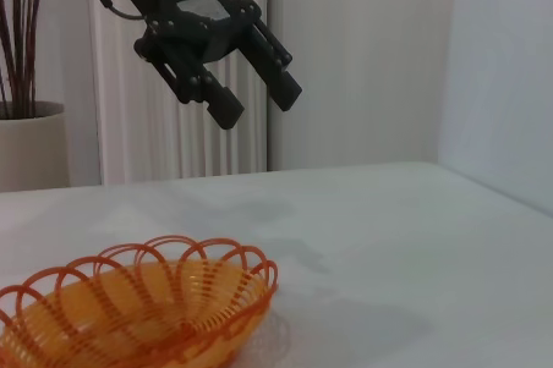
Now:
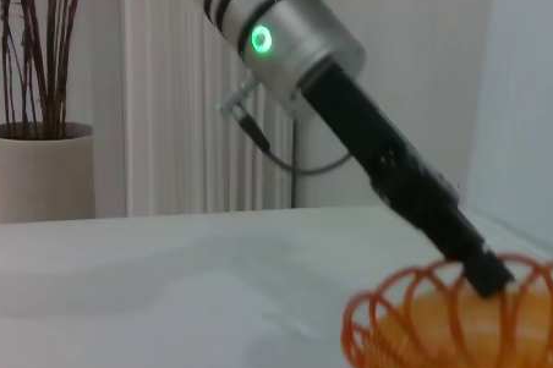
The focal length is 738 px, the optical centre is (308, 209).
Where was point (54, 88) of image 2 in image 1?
[22, 66]
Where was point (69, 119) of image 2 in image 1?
[38, 97]
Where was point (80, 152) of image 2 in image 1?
[51, 130]
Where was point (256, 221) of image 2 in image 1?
[233, 183]
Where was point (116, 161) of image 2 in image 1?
[90, 137]
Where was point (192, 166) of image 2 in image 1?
[166, 140]
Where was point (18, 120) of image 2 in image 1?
out of view
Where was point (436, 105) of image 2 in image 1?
[405, 68]
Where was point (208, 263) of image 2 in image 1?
[188, 221]
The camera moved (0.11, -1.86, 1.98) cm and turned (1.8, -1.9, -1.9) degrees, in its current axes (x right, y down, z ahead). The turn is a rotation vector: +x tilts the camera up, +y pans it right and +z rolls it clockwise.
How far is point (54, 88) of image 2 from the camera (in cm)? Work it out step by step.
In image 1: (22, 66)
Lens distortion: small
With the camera's turn undone = (22, 66) rotated by (-1.8, 1.9, 1.9) degrees = (56, 83)
Shift in y = 83 - 88 = -5 px, too small to triangulate
Estimated depth ~ 209.2 cm
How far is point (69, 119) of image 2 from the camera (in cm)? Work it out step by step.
In image 1: (38, 97)
Lens distortion: small
With the camera's turn undone = (38, 97) rotated by (-1.8, 1.9, 1.9) degrees = (70, 113)
Shift in y = 113 - 119 = -6 px, too small to triangulate
Estimated depth ~ 230.9 cm
